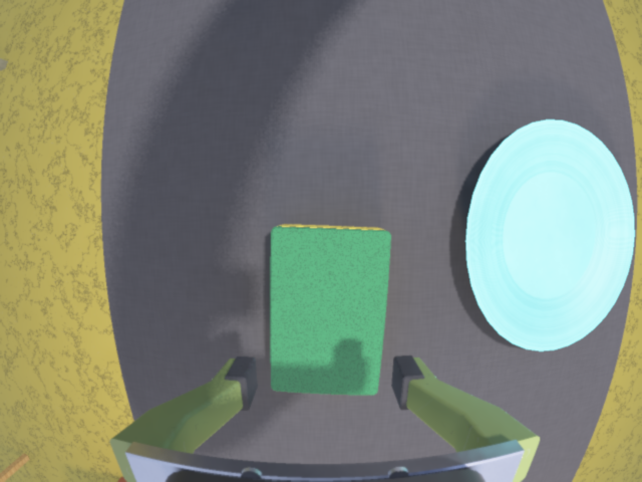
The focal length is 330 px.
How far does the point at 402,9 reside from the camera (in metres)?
0.218

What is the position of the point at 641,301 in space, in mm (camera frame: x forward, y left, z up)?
(868, -1286, -243)

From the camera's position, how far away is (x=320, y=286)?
20.5 cm

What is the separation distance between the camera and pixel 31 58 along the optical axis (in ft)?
2.810

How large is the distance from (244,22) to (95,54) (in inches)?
42.62

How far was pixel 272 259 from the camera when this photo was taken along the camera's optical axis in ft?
0.669

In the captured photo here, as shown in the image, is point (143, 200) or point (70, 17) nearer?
point (143, 200)

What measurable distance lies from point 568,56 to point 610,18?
133.4 cm

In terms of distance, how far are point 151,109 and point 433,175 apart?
9.00 inches

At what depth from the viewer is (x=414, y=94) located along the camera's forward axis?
0.225 meters

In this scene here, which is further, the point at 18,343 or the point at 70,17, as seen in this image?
the point at 18,343

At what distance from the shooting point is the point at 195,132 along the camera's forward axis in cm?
23.3

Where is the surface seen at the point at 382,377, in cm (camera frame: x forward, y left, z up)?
(24.6, -4.9, -10.8)

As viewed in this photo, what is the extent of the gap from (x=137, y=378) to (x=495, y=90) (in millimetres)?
396

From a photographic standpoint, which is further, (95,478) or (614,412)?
(95,478)

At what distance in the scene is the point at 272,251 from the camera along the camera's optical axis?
8.01 inches

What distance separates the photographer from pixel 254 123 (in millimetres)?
231
